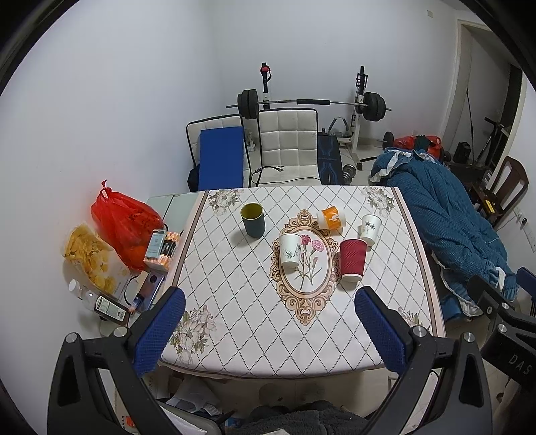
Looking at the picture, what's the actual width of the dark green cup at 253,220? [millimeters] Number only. 69
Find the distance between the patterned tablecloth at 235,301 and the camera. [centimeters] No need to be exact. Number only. 57
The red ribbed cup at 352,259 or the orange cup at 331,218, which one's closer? red ribbed cup
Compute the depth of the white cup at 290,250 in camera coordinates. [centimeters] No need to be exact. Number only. 60
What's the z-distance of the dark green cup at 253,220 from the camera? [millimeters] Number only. 624
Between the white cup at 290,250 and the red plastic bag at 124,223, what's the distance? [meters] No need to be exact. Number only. 0.58
